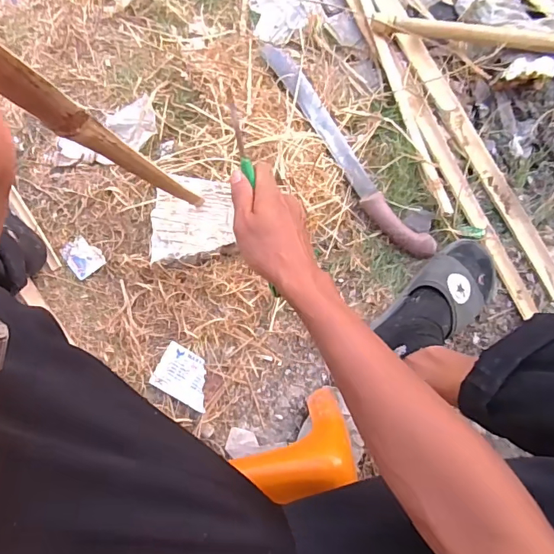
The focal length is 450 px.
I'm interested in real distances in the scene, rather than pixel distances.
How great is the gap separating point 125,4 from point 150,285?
453 millimetres

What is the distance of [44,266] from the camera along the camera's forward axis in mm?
667

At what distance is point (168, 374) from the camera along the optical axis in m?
0.656

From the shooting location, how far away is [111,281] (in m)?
0.680

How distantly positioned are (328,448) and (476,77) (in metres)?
0.639

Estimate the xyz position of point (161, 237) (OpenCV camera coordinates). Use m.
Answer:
(-0.167, -0.057, 0.646)

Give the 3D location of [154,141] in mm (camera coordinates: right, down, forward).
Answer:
(-190, -209, 695)

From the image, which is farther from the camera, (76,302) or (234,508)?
(76,302)

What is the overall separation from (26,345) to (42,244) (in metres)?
0.395

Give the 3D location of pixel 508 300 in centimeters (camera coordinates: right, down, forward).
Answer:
(36.4, 3.9, 75.1)

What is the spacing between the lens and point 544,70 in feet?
2.476

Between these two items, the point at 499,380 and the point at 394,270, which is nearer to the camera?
the point at 499,380

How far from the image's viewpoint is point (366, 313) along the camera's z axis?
0.728 m

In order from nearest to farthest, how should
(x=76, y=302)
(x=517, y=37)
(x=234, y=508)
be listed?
(x=234, y=508) → (x=76, y=302) → (x=517, y=37)

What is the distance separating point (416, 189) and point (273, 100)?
263 millimetres

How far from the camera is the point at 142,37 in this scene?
71.4cm

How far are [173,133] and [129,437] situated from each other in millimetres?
517

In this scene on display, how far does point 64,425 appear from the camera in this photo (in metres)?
0.281

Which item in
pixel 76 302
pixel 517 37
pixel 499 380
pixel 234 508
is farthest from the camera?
pixel 517 37

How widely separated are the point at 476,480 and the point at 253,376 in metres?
0.431

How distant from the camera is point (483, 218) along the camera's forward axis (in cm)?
75.5

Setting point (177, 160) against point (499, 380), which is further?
point (177, 160)

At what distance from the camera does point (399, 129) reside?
2.376ft
